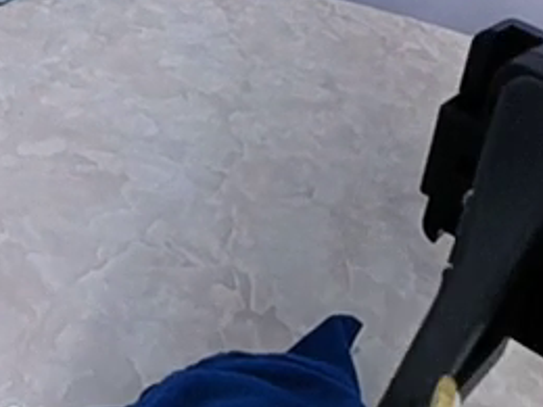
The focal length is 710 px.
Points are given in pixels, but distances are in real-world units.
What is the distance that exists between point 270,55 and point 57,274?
24.9 cm

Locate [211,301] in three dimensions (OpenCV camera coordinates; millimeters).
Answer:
(-24, 39, 292)

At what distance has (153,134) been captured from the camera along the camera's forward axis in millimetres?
383

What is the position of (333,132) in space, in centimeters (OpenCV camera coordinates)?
(3.5, -4.1, 41.8)

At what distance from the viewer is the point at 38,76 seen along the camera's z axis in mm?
410

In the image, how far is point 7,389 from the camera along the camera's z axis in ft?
0.78

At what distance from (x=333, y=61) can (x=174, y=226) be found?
219 mm

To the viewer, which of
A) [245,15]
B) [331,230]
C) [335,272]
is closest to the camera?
[335,272]

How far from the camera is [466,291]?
0.12m

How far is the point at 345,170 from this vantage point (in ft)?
1.28

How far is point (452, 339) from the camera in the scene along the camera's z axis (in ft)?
0.39

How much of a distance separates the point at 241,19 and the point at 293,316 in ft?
0.96

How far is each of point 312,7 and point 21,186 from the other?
32.4 cm

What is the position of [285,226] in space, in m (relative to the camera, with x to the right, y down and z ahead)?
(0.006, 0.011, 0.341)

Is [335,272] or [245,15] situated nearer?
[335,272]

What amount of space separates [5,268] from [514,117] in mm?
219

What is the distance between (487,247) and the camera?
12.4 centimetres

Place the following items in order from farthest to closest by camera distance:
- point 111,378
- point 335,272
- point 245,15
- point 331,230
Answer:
1. point 245,15
2. point 331,230
3. point 335,272
4. point 111,378

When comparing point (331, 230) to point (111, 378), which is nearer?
point (111, 378)

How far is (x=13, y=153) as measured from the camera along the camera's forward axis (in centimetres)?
34.7

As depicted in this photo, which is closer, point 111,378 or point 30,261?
point 111,378

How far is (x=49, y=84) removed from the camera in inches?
15.83

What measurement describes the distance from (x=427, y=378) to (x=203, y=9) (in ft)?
1.47
